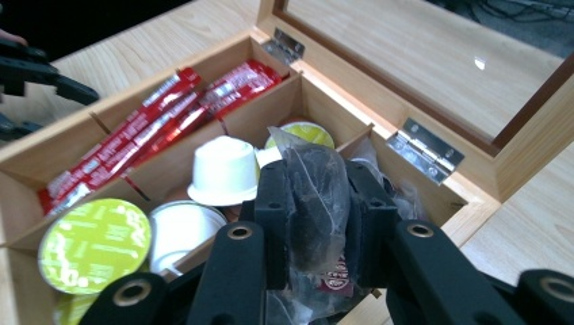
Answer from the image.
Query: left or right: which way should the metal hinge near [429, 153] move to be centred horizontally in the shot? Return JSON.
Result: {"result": "left"}
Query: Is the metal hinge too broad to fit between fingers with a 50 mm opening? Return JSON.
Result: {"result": false}
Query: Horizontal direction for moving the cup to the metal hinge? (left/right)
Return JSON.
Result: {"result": "right"}
